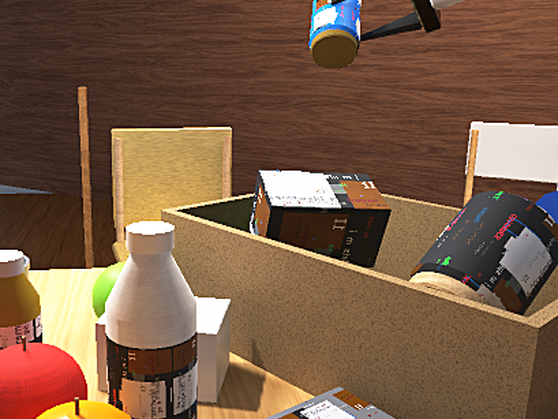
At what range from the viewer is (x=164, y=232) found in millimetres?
359

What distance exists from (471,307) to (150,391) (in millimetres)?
211

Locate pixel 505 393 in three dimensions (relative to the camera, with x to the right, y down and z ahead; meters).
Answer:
(0.141, 0.116, 0.390)

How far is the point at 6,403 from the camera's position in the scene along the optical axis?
365 millimetres

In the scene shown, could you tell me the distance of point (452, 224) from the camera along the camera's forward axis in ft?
1.706

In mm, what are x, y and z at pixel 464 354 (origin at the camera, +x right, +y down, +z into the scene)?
(121, 95, 405)

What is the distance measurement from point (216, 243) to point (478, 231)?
22.9 centimetres

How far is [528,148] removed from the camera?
248.4 cm

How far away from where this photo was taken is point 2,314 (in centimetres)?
43.4

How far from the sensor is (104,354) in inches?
19.01

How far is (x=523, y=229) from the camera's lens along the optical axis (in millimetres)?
488

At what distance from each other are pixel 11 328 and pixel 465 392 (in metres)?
0.330

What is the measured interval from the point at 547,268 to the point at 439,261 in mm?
87

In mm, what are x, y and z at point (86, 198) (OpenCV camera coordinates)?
(-907, -50, 2740)

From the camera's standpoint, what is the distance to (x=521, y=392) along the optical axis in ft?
1.255

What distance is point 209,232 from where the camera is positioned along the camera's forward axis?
569 millimetres
